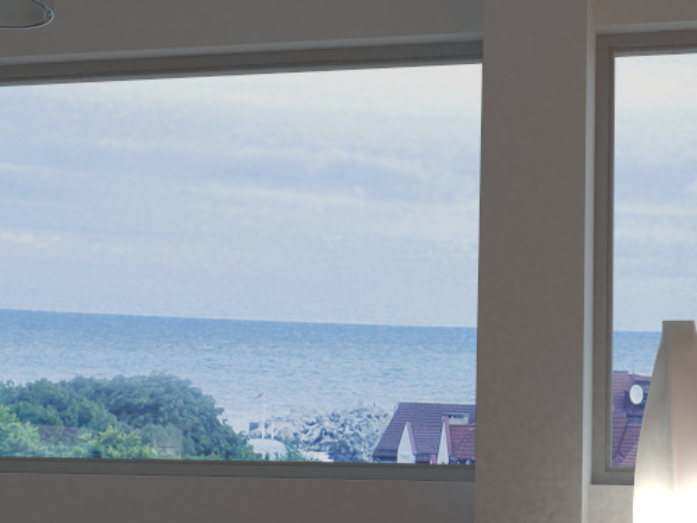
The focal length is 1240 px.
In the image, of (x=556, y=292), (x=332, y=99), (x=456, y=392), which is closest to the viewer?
(x=556, y=292)

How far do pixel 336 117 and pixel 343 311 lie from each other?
2.70ft

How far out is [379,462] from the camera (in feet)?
16.3

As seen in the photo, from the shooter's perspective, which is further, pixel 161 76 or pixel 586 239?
pixel 161 76

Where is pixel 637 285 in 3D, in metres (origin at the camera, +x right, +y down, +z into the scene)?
(1.13, 0.09, 4.78)

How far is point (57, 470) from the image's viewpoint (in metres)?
5.38

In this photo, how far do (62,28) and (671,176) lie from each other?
2700 mm

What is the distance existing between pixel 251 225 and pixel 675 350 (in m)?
1.97

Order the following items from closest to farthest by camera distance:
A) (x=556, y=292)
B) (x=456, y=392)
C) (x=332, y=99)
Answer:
(x=556, y=292), (x=456, y=392), (x=332, y=99)

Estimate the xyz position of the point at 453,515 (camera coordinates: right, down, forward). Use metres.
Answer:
(0.40, 0.98, 4.72)

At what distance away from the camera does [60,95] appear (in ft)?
18.7

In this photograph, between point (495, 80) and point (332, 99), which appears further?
point (332, 99)

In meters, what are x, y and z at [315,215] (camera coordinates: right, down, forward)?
(-0.13, -0.19, 5.24)

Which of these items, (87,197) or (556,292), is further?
(87,197)

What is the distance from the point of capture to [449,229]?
16.6ft

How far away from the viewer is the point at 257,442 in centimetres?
516

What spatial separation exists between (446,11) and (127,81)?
4.84ft

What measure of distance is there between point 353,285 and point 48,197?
1.47 metres

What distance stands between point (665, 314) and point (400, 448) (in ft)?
3.90

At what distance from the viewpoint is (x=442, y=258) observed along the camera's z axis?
5.04 metres

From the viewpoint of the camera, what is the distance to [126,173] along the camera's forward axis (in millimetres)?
5543

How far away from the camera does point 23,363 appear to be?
18.2 ft

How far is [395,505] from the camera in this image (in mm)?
4798
